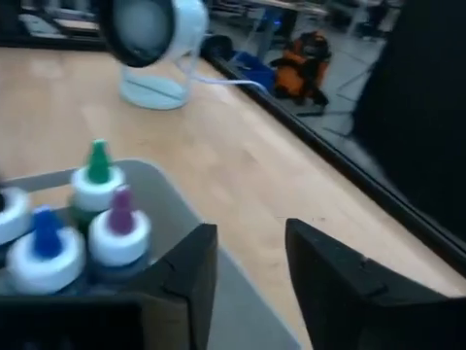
the tiny white-capped bottle at 119,229 width (real)	29 mm
depth reading for the tray	170 mm
the tiny white-capped bottle at 119,229 / the tray at 249,329 distance	88 mm
